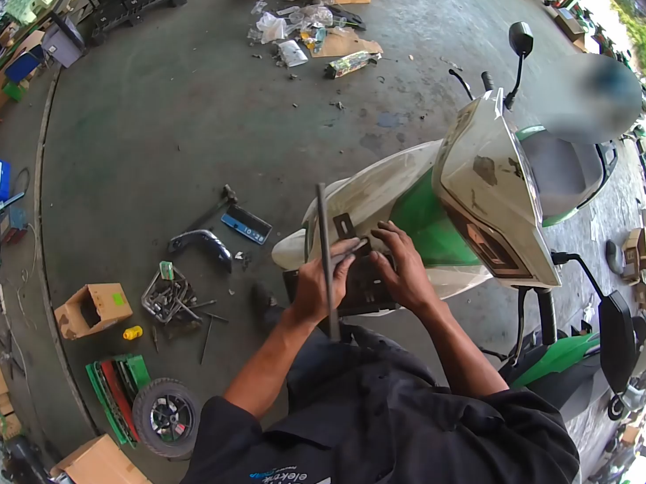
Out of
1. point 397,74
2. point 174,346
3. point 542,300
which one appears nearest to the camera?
point 542,300

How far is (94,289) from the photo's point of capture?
40.01 inches

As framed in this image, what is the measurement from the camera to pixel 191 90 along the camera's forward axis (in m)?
1.436

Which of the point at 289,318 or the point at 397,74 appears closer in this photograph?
the point at 289,318

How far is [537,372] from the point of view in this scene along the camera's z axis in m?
0.886

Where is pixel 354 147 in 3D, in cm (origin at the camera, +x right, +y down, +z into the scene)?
(18.8, -54.9, 150.8)

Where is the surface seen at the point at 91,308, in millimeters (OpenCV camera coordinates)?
(-1214, 355, 1010)

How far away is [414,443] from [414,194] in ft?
1.600

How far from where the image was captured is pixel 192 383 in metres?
1.289

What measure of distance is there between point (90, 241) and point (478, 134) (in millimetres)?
2000

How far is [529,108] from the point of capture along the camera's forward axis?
189.8cm

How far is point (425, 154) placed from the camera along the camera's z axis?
58.7cm

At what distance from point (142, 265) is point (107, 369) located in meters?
0.673

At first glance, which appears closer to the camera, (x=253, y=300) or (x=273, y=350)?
(x=273, y=350)

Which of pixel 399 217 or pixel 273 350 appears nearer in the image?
pixel 273 350

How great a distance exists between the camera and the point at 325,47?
5.234 ft

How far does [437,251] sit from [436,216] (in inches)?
3.06

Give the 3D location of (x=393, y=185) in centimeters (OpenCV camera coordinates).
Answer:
(16.5, -13.1, 60.3)

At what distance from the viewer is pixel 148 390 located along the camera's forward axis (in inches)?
37.67

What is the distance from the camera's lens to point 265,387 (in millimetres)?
376

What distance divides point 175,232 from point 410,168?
127.8 cm

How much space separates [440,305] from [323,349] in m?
0.360

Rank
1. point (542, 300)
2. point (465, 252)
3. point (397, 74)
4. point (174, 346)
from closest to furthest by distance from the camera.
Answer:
point (542, 300), point (465, 252), point (174, 346), point (397, 74)
